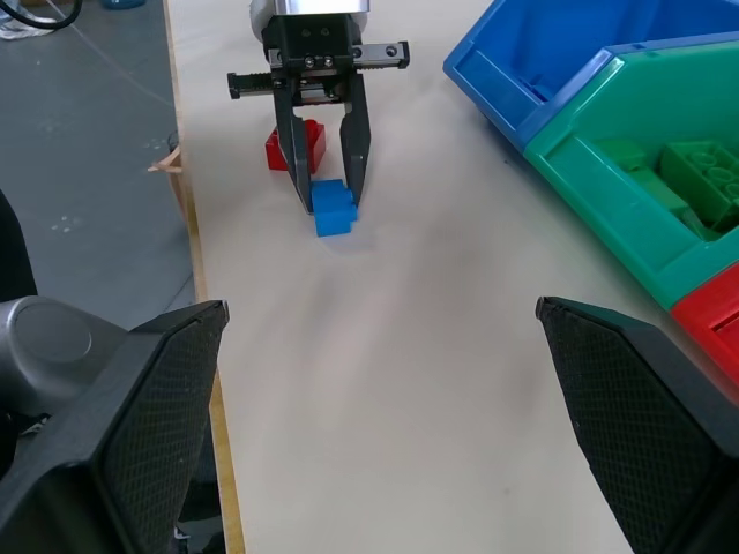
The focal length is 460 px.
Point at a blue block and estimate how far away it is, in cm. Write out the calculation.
Pixel: (335, 208)
Endpoints: (332, 181), (337, 233)
Size in pixels = √((337 - 332)² + (233 - 181)²) = 52 px
Actual size ≈ 3.0 cm
Depth = focal length × actual size / size in pixels = 460 × 3.0 / 52 = 26.5 cm
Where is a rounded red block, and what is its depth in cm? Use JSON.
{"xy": [707, 312], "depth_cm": 17.9}
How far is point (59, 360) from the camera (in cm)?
33.5
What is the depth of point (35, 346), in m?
0.325
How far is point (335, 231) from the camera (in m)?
0.254
